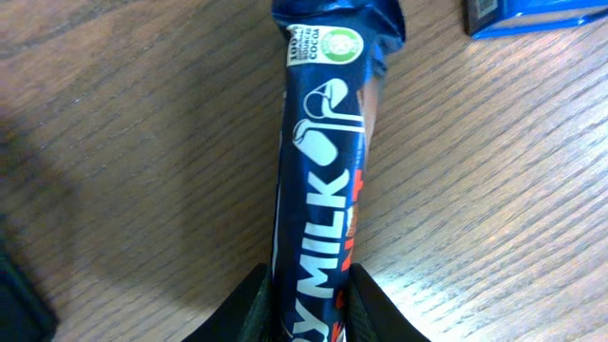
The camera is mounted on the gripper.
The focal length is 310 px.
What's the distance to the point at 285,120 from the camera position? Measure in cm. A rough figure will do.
Roughly 7cm.
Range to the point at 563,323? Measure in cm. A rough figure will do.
Roughly 11cm.
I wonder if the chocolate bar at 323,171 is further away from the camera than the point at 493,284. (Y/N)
N.
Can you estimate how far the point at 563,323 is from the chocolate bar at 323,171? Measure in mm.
Roughly 105mm.
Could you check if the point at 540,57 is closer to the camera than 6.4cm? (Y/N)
N.
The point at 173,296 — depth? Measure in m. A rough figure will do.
Roughly 0.10m.
